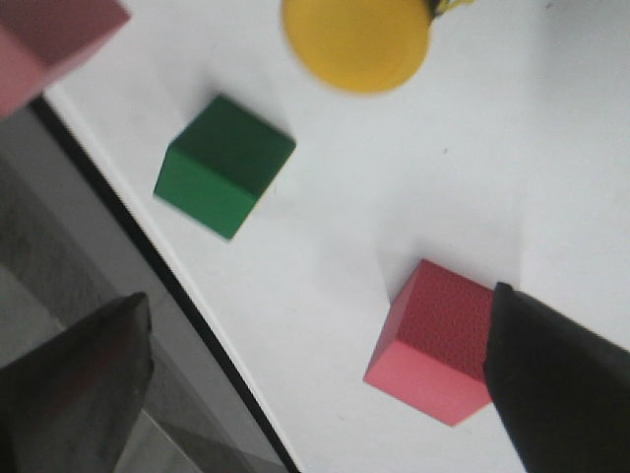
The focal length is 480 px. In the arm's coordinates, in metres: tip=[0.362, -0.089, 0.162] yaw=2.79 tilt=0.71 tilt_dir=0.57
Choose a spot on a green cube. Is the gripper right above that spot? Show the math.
Green cube: at (226, 158)
Going straight down, the gripper lands at: (471, 74)
Error right in the image ≈ -0.089 m
Error up in the image ≈ -0.052 m
Image right, in the arm's axes = (cos(yaw), sin(yaw)) = (cos(2.79), sin(2.79)) = (-0.939, 0.344)
Image up, in the arm's axes = (-sin(yaw), cos(yaw)) = (-0.344, -0.939)
Move = error right × image right + error up × image up = -0.089 × (-0.939, 0.344) + (-0.052) × (-0.344, -0.939) = (0.101, 0.018) m
Target = tip + move = (0.362, -0.089) + (0.101, 0.018) = (0.463, -0.071) m
Distance to move = √(0.101² + 0.018²) = 0.103 m
Lined up (within 0.02 m)? 0.103 ≥ 0.02, so no
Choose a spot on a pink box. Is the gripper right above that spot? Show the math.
Pink box: at (429, 354)
Going straight down, the gripper lands at: (471, 74)
Error right in the image ≈ 0.032 m, ignoring height (the point only appears left of the landing spot because of the viewpoint)
Error up in the image ≈ -0.116 m
Image right, in the arm's axes = (cos(yaw), sin(yaw)) = (cos(2.79), sin(2.79)) = (-0.939, 0.344)
Image up, in the arm's axes = (-sin(yaw), cos(yaw)) = (-0.344, -0.939)
Move = error right × image right + error up × image up = 0.032 × (-0.939, 0.344) + (-0.116) × (-0.344, -0.939) = (0.010, 0.120) m
Target = tip + move = (0.362, -0.089) + (0.010, 0.120) = (0.372, 0.031) m
Distance to move = √(0.010² + 0.120²) = 0.120 m
Lined up (within 0.02 m)? 0.120 ≥ 0.02, so no
